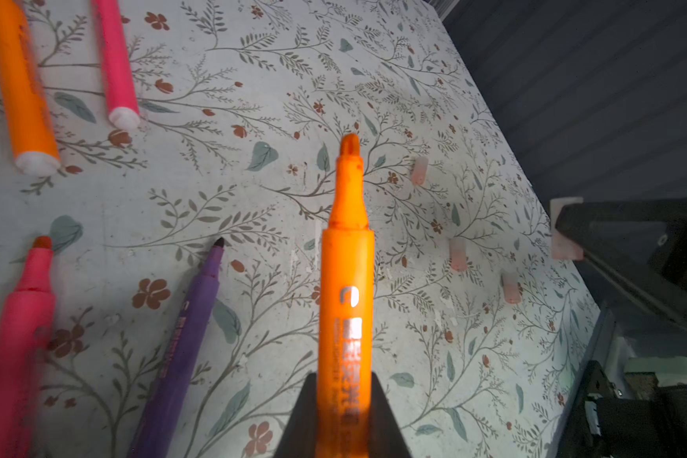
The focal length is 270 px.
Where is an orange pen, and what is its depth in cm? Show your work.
Location: (345, 322)
Edges: (320, 302), (372, 304)
Apparent size = √((372 - 320)² + (304 - 302)²) = 52 px
Actual size ≈ 1.4 cm
Distance from the camera = focal length × actual size / apparent size = 270 × 1.4 / 52 = 7.3 cm
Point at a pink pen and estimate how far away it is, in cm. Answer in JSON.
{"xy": [117, 71], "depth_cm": 16.4}
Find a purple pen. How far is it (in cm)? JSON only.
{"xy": [149, 448], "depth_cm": 11.5}
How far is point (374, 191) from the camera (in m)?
0.276
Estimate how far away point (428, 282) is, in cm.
27.0
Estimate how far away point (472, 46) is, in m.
0.634
